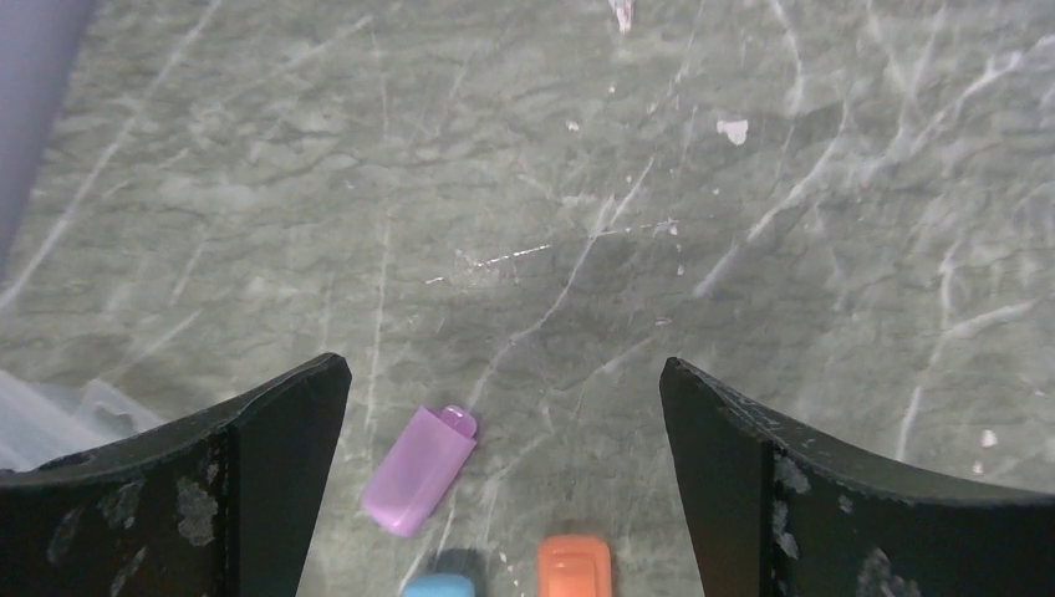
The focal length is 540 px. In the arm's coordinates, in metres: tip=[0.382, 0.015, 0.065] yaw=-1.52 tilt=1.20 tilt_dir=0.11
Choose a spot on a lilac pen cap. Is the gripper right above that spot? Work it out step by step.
Lilac pen cap: at (416, 473)
Where the gripper would land: (528, 391)
Error right in the picture ≈ -0.036 m
Error up in the picture ≈ -0.029 m
Picture right, in the arm's axes = (cos(yaw), sin(yaw)) = (cos(-1.52), sin(-1.52)) = (0.051, -0.999)
Picture up, in the arm's axes = (-sin(yaw), cos(yaw)) = (0.999, 0.051)
Move = error right × picture right + error up × picture up = -0.036 × (0.051, -0.999) + (-0.029) × (0.999, 0.051) = (-0.031, 0.034) m
Goal = tip + move = (0.382, 0.015) + (-0.031, 0.034) = (0.351, 0.049) m
Distance to move = √((-0.031)² + 0.034²) = 0.046 m
Lined up (within 0.02 m)? 0.046 ≥ 0.02, so no
